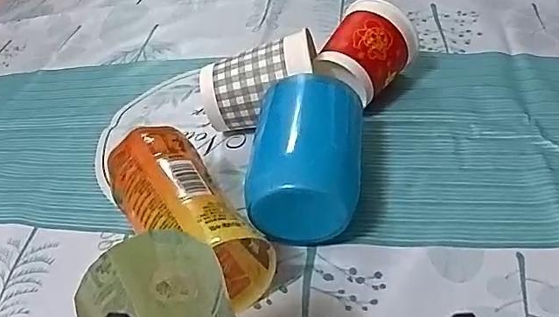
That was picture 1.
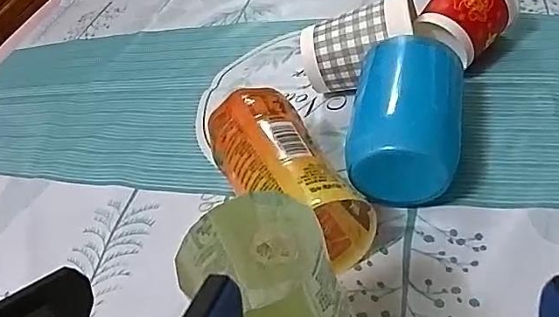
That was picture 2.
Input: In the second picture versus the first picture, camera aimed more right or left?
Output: Left
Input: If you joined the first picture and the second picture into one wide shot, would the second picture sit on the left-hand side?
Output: Yes
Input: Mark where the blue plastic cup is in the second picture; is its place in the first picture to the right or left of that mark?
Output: Left
